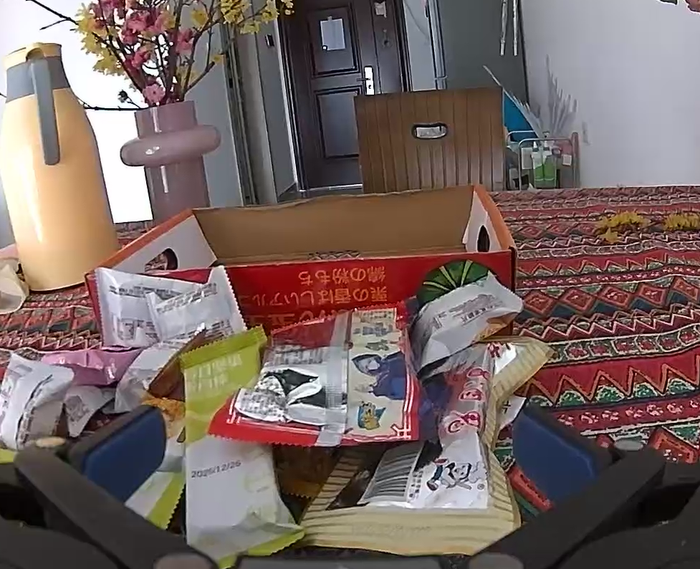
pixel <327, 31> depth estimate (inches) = 177.6
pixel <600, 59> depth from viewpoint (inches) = 62.3
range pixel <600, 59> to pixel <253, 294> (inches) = 67.7
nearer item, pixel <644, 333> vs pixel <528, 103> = pixel <644, 333>
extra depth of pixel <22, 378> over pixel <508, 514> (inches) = 4.0
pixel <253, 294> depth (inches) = 14.4
